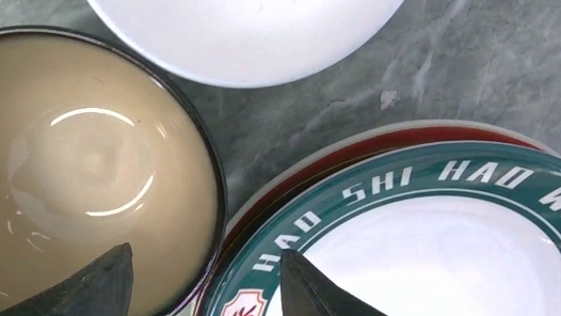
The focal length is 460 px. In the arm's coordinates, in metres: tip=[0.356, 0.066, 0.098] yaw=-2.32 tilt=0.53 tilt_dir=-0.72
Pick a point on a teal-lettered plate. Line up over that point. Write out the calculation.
Teal-lettered plate: pixel (471, 234)
Going straight down, the gripper lands at: (208, 223)
Error right in the image ≈ 0.113 m
Error up in the image ≈ -0.015 m
Image right, in the arm's axes = (cos(yaw), sin(yaw)) = (cos(-2.32), sin(-2.32)) = (-0.681, -0.732)
Image up, in the arm's axes = (-sin(yaw), cos(yaw)) = (0.732, -0.681)
Move = error right × image right + error up × image up = 0.113 × (-0.681, -0.732) + (-0.015) × (0.732, -0.681) = (-0.088, -0.073) m
New position = tip + move = (0.356, 0.066) + (-0.088, -0.073) = (0.268, -0.007) m
Length of the move = √((-0.088)² + (-0.073)²) = 0.114 m
Lined up before the move (within 0.02 m)? 0.114 ≥ 0.02, so no
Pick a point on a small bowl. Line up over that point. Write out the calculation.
Small bowl: pixel (51, 161)
Going straight down, the gripper lands at: (208, 223)
Error right in the image ≈ -0.078 m
Error up in the image ≈ 0.009 m
Image right, in the arm's axes = (cos(yaw), sin(yaw)) = (cos(-2.32), sin(-2.32)) = (-0.681, -0.732)
Image up, in the arm's axes = (-sin(yaw), cos(yaw)) = (0.732, -0.681)
Move = error right × image right + error up × image up = -0.078 × (-0.681, -0.732) + 0.009 × (0.732, -0.681) = (0.060, 0.051) m
New position = tip + move = (0.356, 0.066) + (0.060, 0.051) = (0.416, 0.117) m
Length of the move = √(0.060² + 0.051²) = 0.079 m
Lined up before the move (within 0.02 m)? 0.079 ≥ 0.02, so no
